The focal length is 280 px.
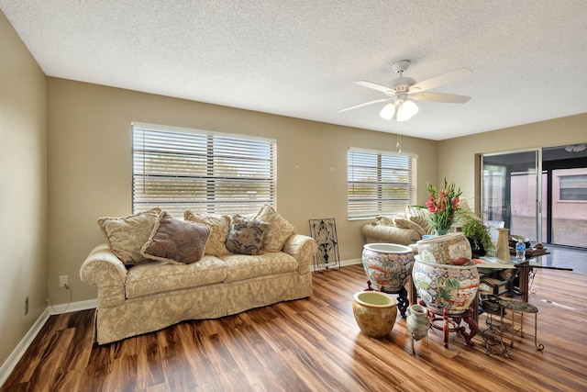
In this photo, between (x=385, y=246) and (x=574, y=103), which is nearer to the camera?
(x=385, y=246)

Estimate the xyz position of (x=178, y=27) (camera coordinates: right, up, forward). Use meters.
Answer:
(-0.84, 1.23, 2.02)

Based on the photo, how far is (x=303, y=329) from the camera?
100.0 inches

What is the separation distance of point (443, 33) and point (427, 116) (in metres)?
2.40

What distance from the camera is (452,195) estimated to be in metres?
2.60

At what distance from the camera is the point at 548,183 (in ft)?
18.8

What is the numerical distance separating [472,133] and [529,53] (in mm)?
3546

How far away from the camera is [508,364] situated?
199 centimetres

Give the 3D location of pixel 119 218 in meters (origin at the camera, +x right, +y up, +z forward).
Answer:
(-1.75, -0.23, 2.78)

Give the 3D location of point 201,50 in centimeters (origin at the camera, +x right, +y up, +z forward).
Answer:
(-77, 122, 233)

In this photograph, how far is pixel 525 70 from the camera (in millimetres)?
2668

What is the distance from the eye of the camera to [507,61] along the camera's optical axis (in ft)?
8.14

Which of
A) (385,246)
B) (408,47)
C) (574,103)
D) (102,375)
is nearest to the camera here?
(102,375)

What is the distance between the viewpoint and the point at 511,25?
76.9 inches

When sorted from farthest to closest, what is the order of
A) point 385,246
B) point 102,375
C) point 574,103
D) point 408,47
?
point 574,103 > point 385,246 > point 408,47 > point 102,375

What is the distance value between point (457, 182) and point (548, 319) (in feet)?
12.1

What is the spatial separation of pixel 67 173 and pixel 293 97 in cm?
265

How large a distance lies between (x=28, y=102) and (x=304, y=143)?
3213 mm

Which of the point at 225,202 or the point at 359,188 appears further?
the point at 359,188

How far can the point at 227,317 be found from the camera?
279 cm

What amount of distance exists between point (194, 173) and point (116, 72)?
53.3 inches

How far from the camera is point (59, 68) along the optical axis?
8.79ft

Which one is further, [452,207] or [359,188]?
[359,188]
